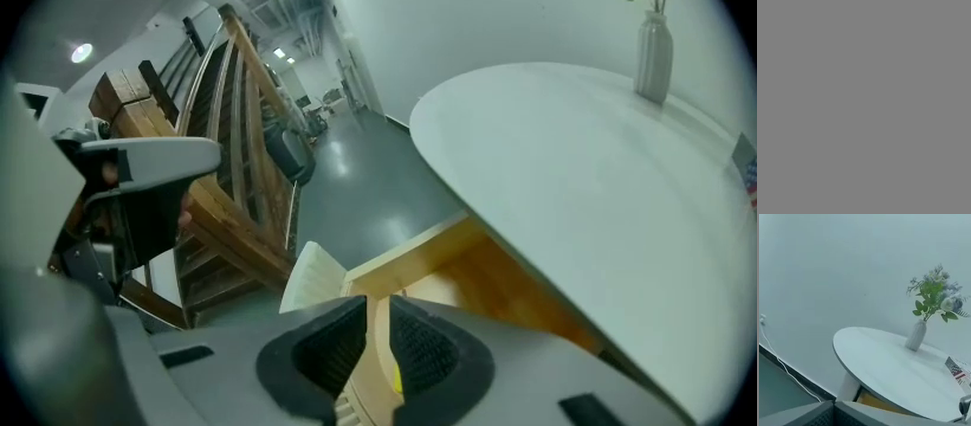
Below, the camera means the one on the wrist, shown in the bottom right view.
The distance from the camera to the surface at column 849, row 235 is 82.0 cm.
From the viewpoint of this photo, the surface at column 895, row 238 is 75.3 cm away.
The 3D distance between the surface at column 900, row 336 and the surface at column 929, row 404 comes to 50.2 cm.
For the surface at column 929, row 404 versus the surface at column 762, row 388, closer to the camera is the surface at column 929, row 404.
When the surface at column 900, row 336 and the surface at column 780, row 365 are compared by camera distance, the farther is the surface at column 780, row 365.
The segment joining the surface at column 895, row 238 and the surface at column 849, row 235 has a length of 29.2 cm.
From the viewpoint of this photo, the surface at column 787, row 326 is 101.7 cm away.
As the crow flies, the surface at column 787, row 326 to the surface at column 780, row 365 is 40.8 cm.
